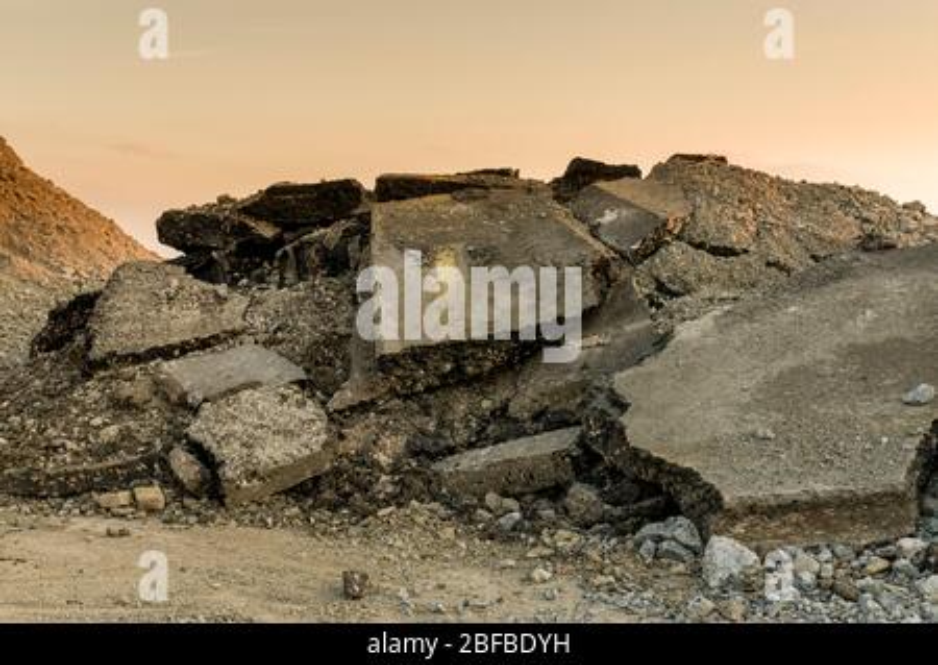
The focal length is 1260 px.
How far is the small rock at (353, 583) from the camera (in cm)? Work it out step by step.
Endpoints: (355, 570), (355, 600)
Real size: about 12.5 cm
Apparent size = 600 - 570 = 30 px
Distance = focal length * real size / apparent size = 1260 * 12.5 / 30 = 525.0 cm
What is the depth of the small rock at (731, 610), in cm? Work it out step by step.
Endpoints: (718, 609), (747, 609)
Real size: about 11.1 cm
Apparent size = 747 - 718 = 29 px
Distance = focal length * real size / apparent size = 1260 * 11.1 / 29 = 482.3 cm
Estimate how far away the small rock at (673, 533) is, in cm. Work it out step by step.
Endpoints: (635, 533), (702, 545)
Real size: about 30.8 cm
Apparent size = sqrt((702 - 635)^2 + (545 - 533)^2) = 68 px
Distance = focal length * real size / apparent size = 1260 * 30.8 / 68 = 570.7 cm
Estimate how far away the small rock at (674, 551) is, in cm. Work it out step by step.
Endpoints: (657, 547), (697, 555)
Real size: about 18.0 cm
Apparent size = sqrt((697 - 657)^2 + (555 - 547)^2) = 41 px
Distance = focal length * real size / apparent size = 1260 * 18.0 / 41 = 553.2 cm
